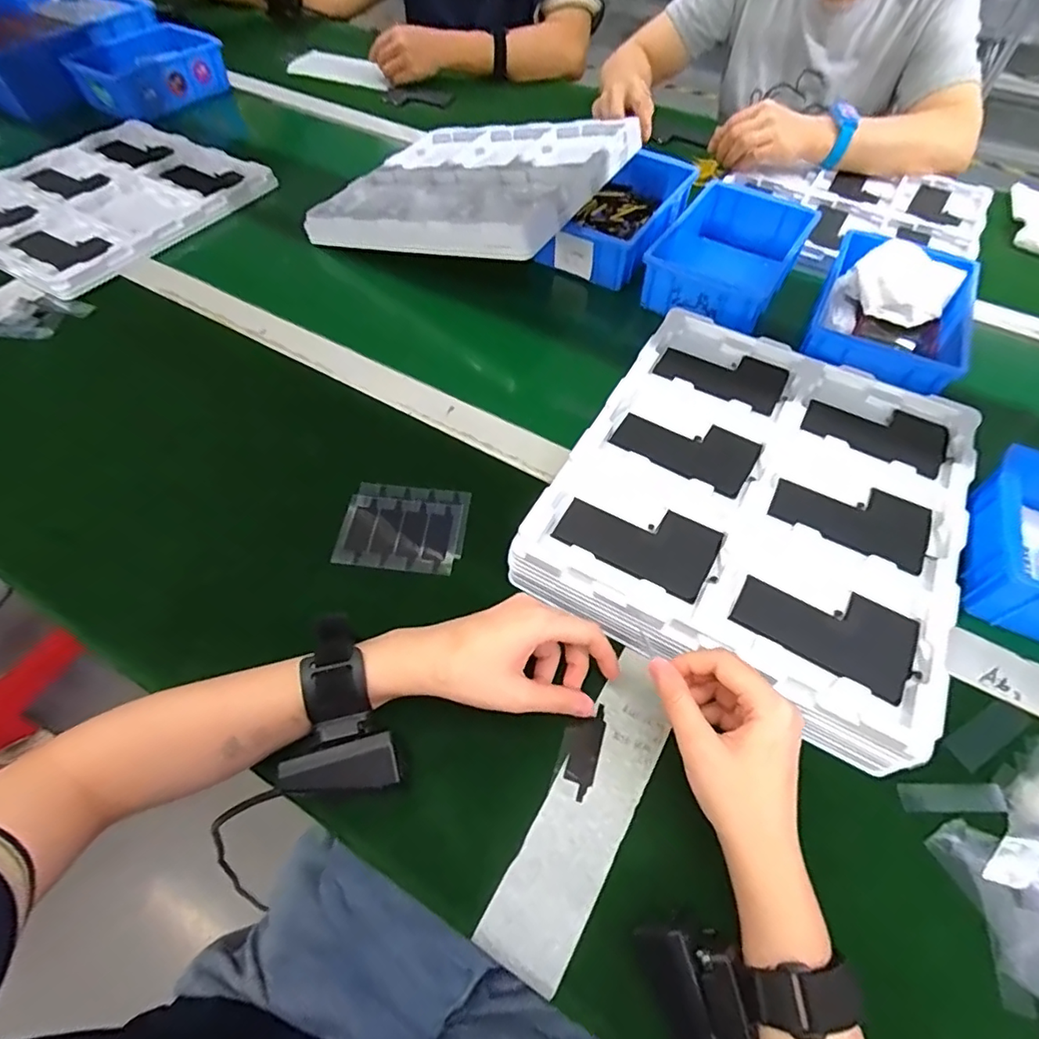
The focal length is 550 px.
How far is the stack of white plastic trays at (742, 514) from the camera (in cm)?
43.2
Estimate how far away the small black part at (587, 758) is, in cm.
35.4
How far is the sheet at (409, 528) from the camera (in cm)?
44.4
